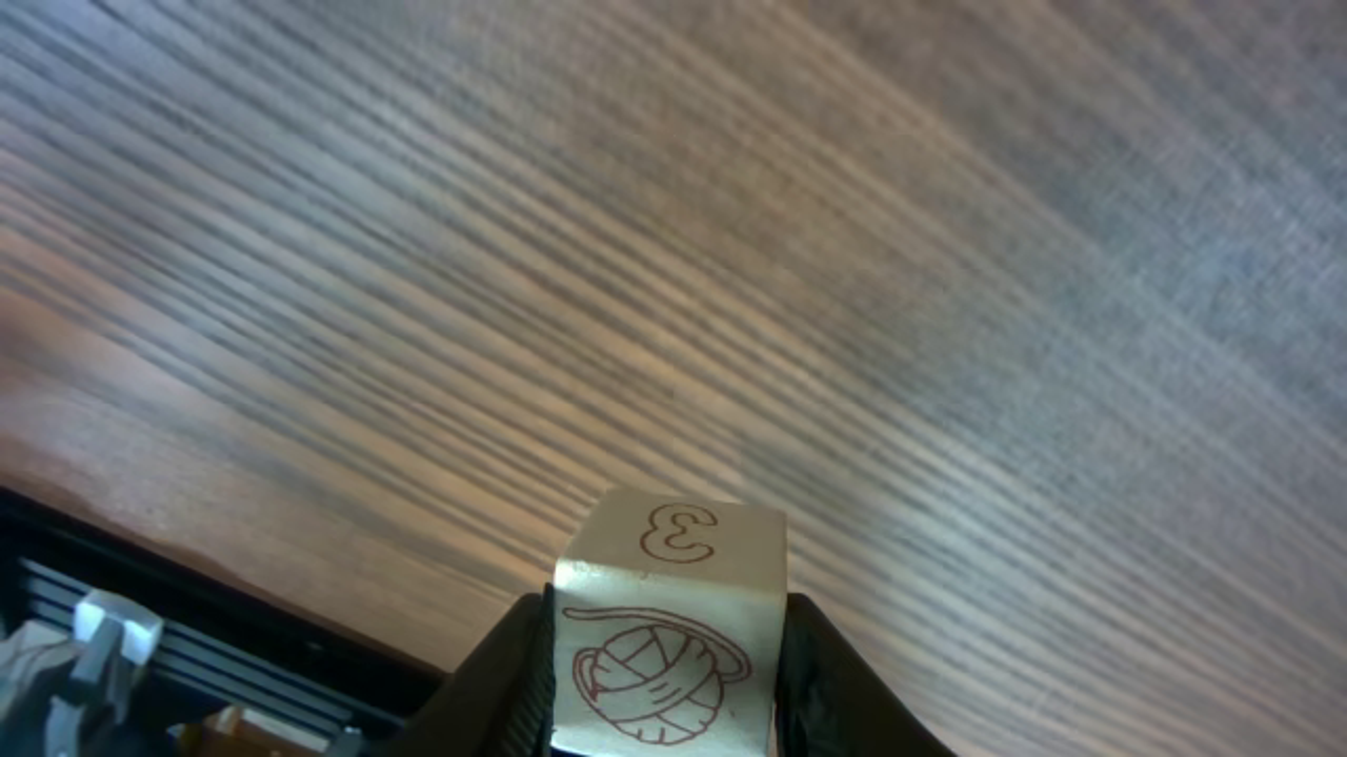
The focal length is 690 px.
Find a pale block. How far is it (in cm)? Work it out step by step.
Position in the image: (670, 566)
Edge pixels: (556, 621), (781, 624)
Apparent size = √((781 - 556)² + (624 - 621)²) = 225 px
True size ≈ 2.8 cm
Distance from the camera = focal length × true size / apparent size = 690 × 2.8 / 225 = 8.6 cm
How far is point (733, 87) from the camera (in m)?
0.11
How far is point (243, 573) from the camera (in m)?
0.25
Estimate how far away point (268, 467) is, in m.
0.20
